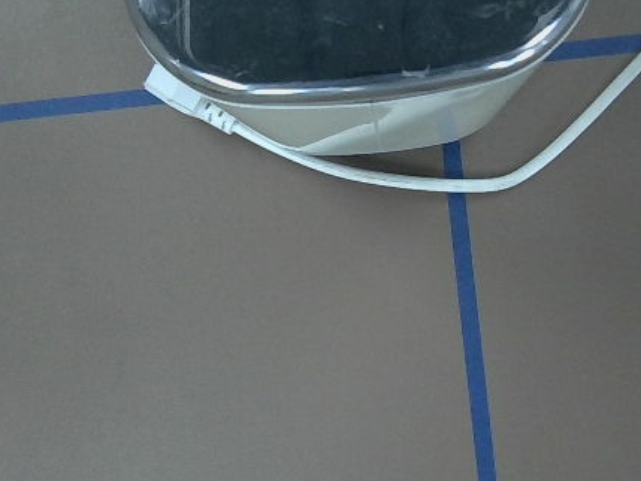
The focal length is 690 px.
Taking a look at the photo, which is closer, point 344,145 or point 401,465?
point 344,145

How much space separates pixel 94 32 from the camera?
0.411 meters

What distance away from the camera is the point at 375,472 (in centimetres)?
39.5

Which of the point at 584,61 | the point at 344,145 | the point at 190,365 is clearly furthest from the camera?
the point at 190,365

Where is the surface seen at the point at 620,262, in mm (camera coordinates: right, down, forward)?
(166, 12, 376)

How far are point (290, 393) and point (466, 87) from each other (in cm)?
23.8

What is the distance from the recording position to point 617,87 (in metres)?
0.372

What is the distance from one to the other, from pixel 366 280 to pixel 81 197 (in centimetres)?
17.3

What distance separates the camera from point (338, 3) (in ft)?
0.684

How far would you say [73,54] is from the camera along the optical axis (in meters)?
0.413

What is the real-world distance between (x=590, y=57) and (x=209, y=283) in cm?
25.1

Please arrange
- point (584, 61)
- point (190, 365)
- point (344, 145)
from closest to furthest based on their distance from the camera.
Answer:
point (344, 145), point (584, 61), point (190, 365)

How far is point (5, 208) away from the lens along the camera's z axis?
16.51 inches

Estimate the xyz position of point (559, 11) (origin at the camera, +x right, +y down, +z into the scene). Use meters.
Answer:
(0.072, -0.069, 0.202)

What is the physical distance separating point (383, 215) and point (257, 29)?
195mm

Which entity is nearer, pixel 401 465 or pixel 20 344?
pixel 401 465

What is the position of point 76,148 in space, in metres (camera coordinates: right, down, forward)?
(-0.142, -0.054, 0.413)

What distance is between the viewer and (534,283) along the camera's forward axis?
382mm

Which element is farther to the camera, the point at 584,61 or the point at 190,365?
the point at 190,365

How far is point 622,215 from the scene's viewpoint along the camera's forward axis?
375 mm

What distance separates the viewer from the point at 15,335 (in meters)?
0.419

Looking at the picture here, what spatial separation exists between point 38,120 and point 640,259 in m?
0.355

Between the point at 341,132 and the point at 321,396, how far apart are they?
170 mm
